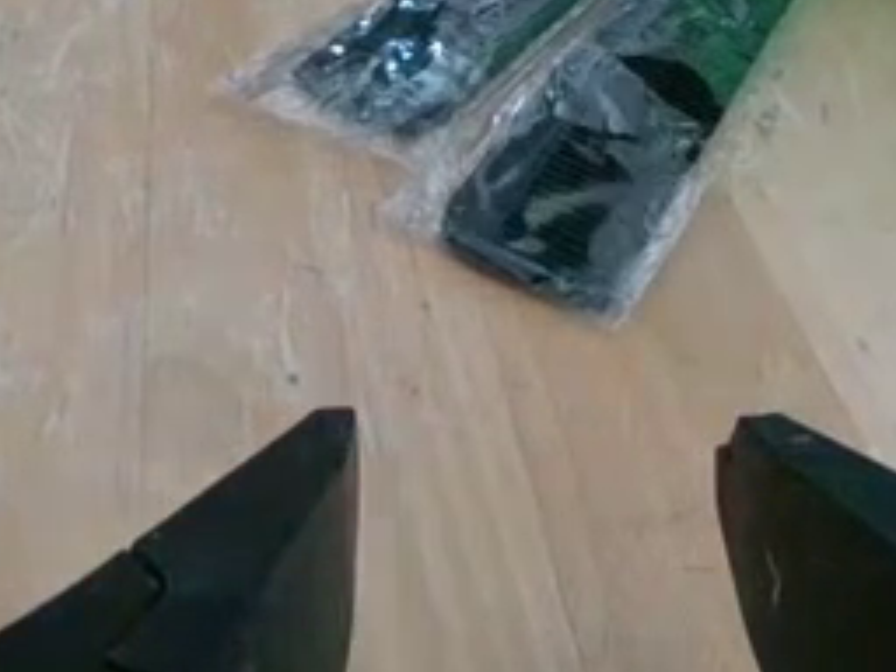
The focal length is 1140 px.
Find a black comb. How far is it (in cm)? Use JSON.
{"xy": [565, 204], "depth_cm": 17.5}
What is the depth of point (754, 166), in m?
0.194
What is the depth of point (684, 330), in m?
0.161
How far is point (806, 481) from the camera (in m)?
0.087
